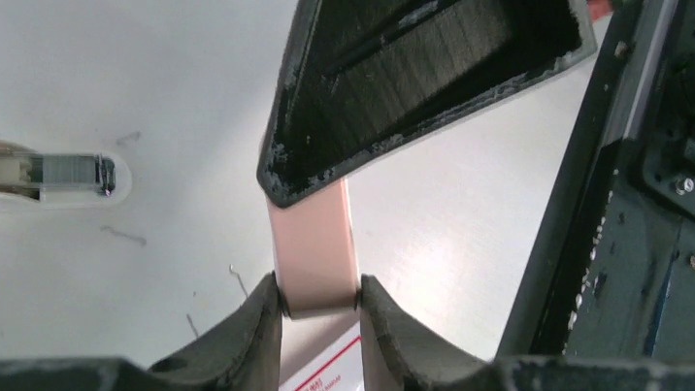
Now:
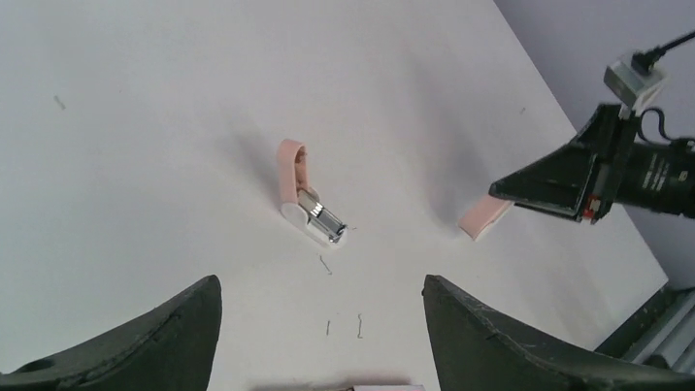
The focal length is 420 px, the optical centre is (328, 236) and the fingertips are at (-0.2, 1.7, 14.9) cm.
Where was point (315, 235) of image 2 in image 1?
[68, 204]
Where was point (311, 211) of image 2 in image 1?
[13, 183]
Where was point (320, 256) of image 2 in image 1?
[110, 227]
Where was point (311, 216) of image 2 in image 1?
[30, 189]
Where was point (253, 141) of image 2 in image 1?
out of view
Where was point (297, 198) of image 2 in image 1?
out of view
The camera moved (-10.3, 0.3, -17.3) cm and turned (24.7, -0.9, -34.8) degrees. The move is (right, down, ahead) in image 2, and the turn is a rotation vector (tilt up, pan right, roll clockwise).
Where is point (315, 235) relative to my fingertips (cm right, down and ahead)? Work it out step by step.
Match in image 1: (68, 204)
Lens distortion: small
With the camera's turn undone = (68, 204) rotated by (-24.7, 0.9, 34.8) degrees = (91, 236)
Disparity in x = 91 - 315 = -224 px
Pixels from centre = 91 - 328 = -237 px
Depth = (focal length * move right - pixels from centre * move ahead) / disparity = (420 * (-10.3) - (-237) * (-17.3)) / (-224) = (-4326 - 4100.1) / (-224) = -8426.1 / (-224) = 37.6 cm
Right of the camera = (x - centre x) * depth / focal length = (315 - 328) * 37.6 / 420 = -1.2 cm
Down from the camera = (y - centre y) * depth / focal length = (235 - 236) * 37.6 / 420 = -0.1 cm
From the fingertips = (right, down, depth) - fingertips = (-1.2, -0.1, 37.6) - (-0.2, 1.7, 14.9) = (-1.0, -1.8, 22.7) cm
If I closed now, would that point be between the fingertips? no
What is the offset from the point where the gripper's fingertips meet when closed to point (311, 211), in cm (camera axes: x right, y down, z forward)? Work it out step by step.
Match in image 1: (13, 183)
Lens distortion: small
With the camera's turn undone = (13, 183) rotated by (-24.7, 0.9, 34.8) degrees = (68, 193)
Disparity in x = 68 - 311 = -243 px
Pixels from centre = 68 - 328 = -260 px
Depth = (focal length * move right - pixels from centre * move ahead) / disparity = (420 * (-10.3) - (-260) * (-17.3)) / (-243) = (-4326 - 4498) / (-243) = -8824 / (-243) = 36.3 cm
Right of the camera = (x - centre x) * depth / focal length = (311 - 328) * 36.3 / 420 = -1.5 cm
Down from the camera = (y - centre y) * depth / focal length = (211 - 236) * 36.3 / 420 = -2.2 cm
From the fingertips = (right, down, depth) - fingertips = (-1.5, -2.2, 36.3) - (-0.2, 1.7, 14.9) = (-1.3, -3.9, 21.4) cm
If I closed now, would that point be between the fingertips? no
